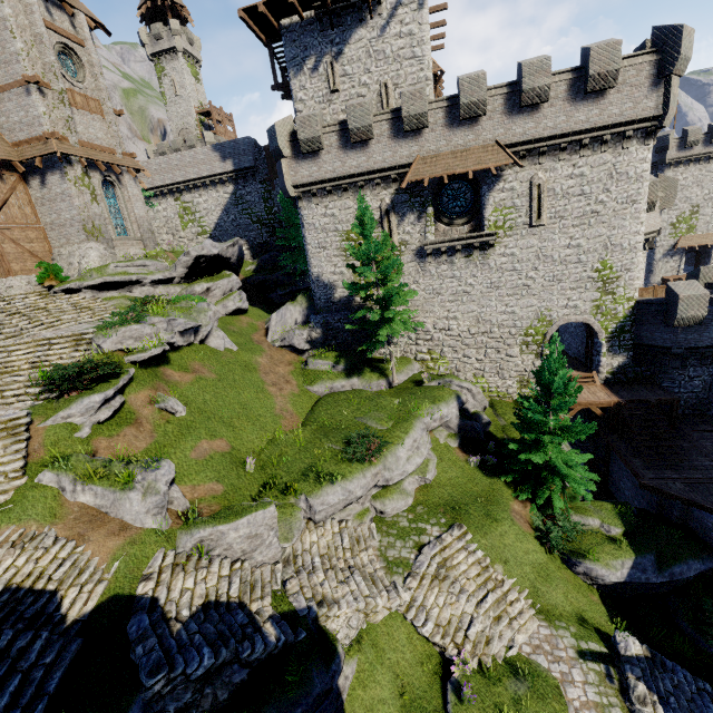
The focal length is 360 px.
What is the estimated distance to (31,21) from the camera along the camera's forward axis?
66.0ft

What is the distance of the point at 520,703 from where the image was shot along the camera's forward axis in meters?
10.4

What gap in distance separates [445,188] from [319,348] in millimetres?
12683

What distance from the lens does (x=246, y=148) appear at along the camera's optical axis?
3422cm

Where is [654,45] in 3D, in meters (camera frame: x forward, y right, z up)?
(16.94, 14.16, 14.79)

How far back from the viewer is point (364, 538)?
47.8ft

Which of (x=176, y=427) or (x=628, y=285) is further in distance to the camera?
(x=628, y=285)

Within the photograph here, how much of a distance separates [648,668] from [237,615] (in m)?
12.9

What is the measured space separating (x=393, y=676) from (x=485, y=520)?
650 centimetres

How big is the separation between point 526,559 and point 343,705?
27.1 feet

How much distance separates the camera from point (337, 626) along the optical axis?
432 inches

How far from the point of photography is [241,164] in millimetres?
34781

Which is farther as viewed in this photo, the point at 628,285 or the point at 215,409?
the point at 628,285

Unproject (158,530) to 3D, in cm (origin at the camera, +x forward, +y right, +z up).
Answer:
(1113, -618, -544)

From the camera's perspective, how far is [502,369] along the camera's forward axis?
2302 cm

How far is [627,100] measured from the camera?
17.7 m

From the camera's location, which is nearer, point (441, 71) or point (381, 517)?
point (381, 517)

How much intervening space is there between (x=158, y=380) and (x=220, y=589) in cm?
957

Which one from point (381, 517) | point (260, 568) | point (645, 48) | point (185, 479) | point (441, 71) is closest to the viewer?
point (260, 568)

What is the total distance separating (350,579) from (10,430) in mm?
12337

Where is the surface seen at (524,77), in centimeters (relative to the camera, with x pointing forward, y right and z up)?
(1772, 833, 1387)

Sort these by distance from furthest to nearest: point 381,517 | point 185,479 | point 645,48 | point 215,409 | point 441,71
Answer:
point 441,71 → point 645,48 → point 215,409 → point 381,517 → point 185,479

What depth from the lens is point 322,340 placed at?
24.2 metres
